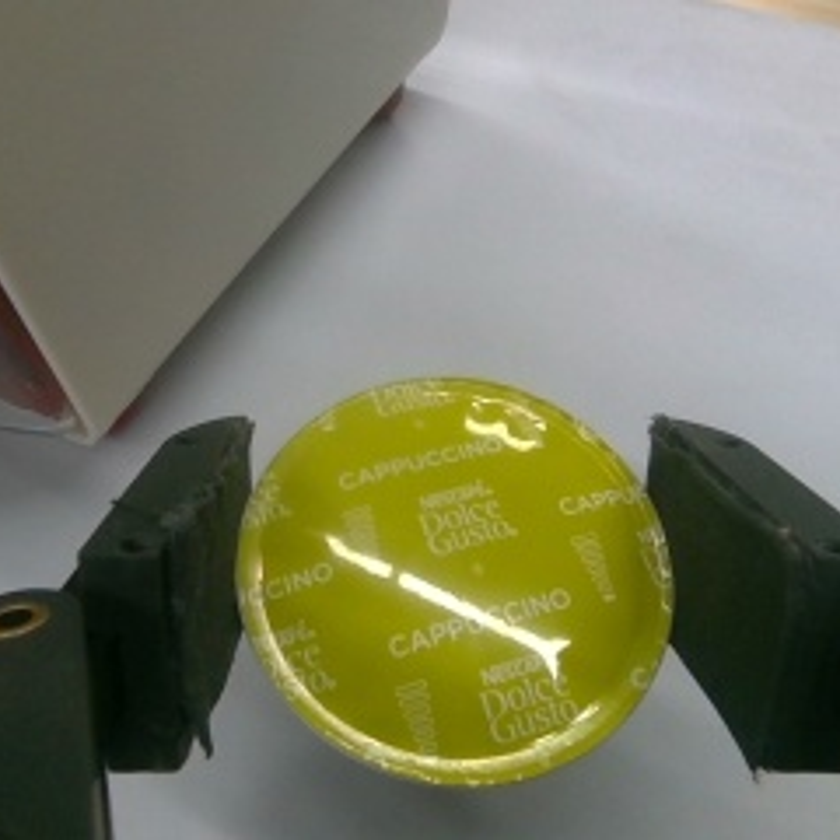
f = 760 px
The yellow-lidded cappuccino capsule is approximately 49 millimeters in width.
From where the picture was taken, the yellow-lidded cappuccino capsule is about 85 millimeters away.
